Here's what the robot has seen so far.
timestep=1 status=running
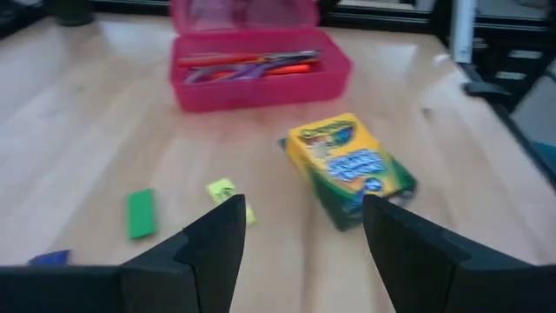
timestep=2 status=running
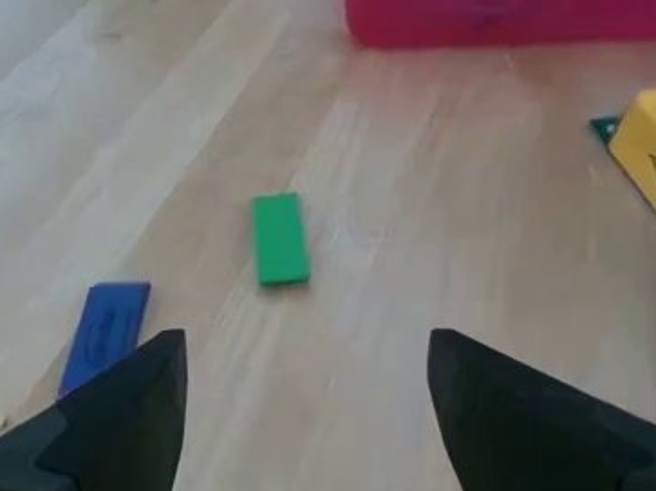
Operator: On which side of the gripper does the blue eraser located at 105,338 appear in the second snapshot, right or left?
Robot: Left.
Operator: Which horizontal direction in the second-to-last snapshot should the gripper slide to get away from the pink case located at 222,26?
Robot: Right.
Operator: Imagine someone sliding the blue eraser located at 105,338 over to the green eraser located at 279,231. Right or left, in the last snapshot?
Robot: Right.
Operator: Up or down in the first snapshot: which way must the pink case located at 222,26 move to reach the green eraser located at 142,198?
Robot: Down.
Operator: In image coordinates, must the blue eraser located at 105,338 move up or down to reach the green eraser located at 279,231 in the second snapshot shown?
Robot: Up.
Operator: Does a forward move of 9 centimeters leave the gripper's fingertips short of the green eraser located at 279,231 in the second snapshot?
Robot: Yes.
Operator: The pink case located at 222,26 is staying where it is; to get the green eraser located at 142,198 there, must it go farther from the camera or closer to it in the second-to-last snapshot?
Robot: Farther.
